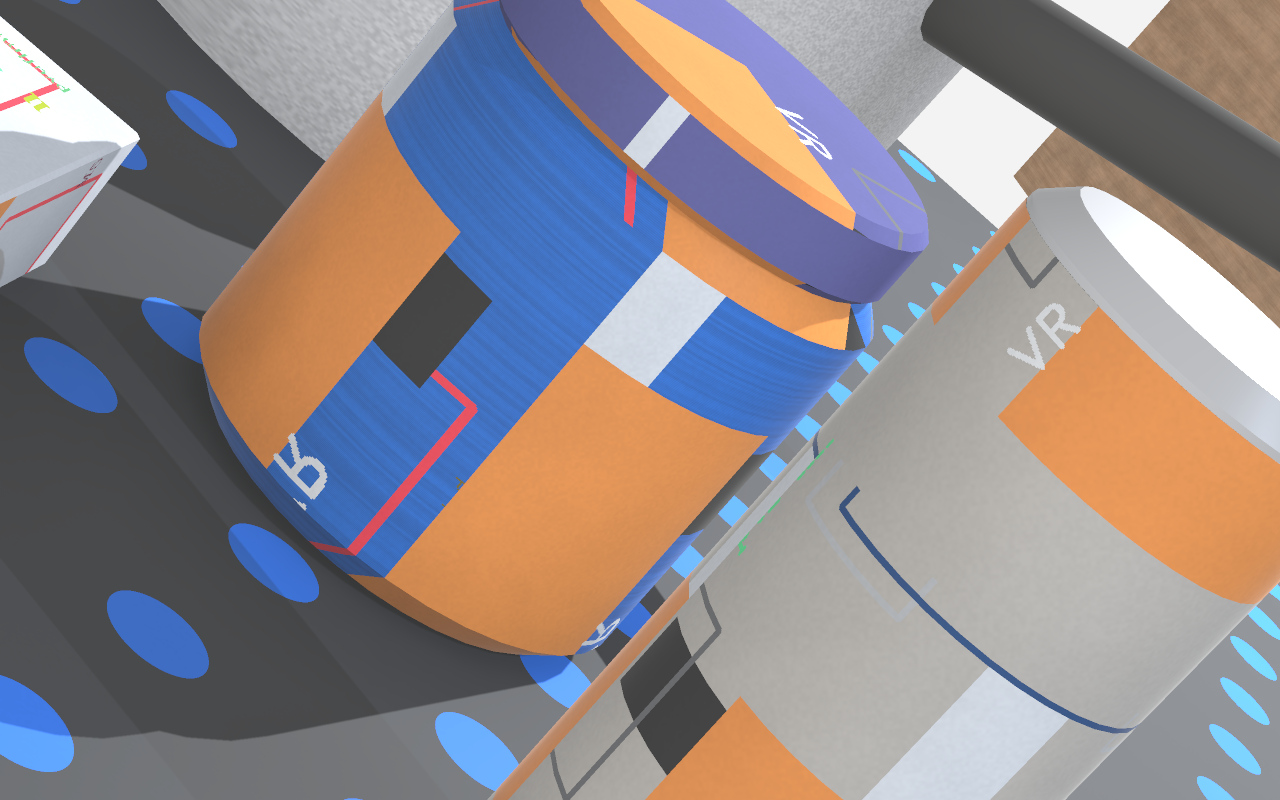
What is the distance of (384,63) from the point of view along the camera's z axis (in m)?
0.594

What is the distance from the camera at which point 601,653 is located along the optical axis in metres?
0.501

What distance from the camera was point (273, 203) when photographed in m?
0.563

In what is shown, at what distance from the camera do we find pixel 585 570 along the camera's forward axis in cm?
45.9

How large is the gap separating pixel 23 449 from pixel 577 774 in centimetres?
10.9

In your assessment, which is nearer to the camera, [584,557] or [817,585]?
[817,585]

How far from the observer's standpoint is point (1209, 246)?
5.436m

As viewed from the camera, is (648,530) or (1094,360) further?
(648,530)

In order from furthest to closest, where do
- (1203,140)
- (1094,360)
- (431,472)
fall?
1. (1203,140)
2. (431,472)
3. (1094,360)

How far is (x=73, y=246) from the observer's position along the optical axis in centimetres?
48.5

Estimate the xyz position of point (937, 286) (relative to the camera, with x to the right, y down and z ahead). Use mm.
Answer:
(92, -35, 892)

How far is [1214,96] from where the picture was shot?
561.5 centimetres

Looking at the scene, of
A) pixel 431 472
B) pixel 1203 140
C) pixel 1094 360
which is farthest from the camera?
pixel 1203 140

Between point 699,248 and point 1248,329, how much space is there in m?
0.109

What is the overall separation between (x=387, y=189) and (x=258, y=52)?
0.535 ft

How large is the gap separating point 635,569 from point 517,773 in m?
0.099

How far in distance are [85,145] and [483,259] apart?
0.064 metres

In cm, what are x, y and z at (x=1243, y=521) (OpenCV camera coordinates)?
(6.8, 1.4, 32.7)

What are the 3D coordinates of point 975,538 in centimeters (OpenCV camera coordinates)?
(3.8, 1.6, 32.9)

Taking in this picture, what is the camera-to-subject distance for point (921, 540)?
13.08 inches

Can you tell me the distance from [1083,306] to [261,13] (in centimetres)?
31.1

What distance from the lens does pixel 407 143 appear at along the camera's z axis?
447 mm
